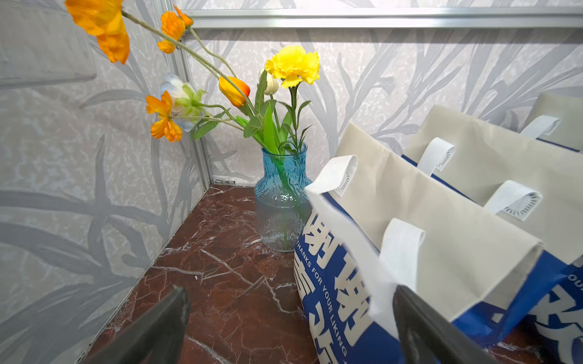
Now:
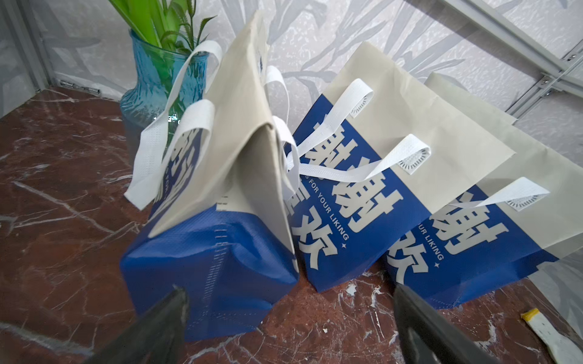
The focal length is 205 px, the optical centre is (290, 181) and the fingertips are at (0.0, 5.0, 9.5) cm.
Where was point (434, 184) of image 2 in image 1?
[558, 229]
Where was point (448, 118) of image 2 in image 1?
[552, 159]
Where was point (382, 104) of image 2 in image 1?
[468, 155]
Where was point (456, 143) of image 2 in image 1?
[572, 183]
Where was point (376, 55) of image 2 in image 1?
[450, 114]
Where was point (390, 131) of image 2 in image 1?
[484, 179]
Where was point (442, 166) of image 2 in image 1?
[562, 208]
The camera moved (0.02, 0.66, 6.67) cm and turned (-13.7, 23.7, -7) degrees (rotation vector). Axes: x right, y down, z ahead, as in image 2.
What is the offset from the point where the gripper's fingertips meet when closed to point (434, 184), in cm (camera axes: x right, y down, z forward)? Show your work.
Same point in image 1: (558, 229)
Lens distortion: small
Without the rotation = (558, 229) rotated by (13.7, -23.7, 7) degrees = (397, 190)
Parallax in x = 397 - 434 = -37 px
Pixels from centre = 397 - 290 = 107 px
Depth = (focal length × move right - pixels from centre × move ahead) / parallax = (205 × 0.02 - 107 × 6.67) / (-37) = (4.1 - 713.69) / (-37) = -709.59 / (-37) = 19.2 cm
Right of the camera = (x - centre x) × depth / focal length = (434 - 290) × 19.2 / 205 = 13.5 cm
Down from the camera = (y - centre y) × depth / focal length = (184 - 181) × 19.2 / 205 = 0.3 cm
From the fingertips = (right, down, depth) - fingertips = (13.5, 0.3, 19.2) - (0.0, 5.0, 9.5) = (13.5, -4.7, 9.7) cm
Between the fingers? no
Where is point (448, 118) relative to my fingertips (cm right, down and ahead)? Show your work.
Same point in image 1: (552, 159)
Lens distortion: small
Without the rotation = (552, 159) rotated by (13.7, -23.7, 7) degrees = (407, 141)
Parallax in x = 407 - 448 = -41 px
Pixels from centre = 407 - 290 = 117 px
Depth = (focal length × move right - pixels from centre × move ahead) / parallax = (205 × 0.02 - 117 × 6.67) / (-41) = (4.1 - 780.39) / (-41) = -776.29 / (-41) = 18.9 cm
Right of the camera ≈ 14.7 cm
Down from the camera ≈ -5.4 cm
From the fingertips = (right, down, depth) - fingertips = (14.7, -5.4, 18.9) - (0.0, 5.0, 9.5) = (14.7, -10.4, 9.4) cm
Between the fingers? no
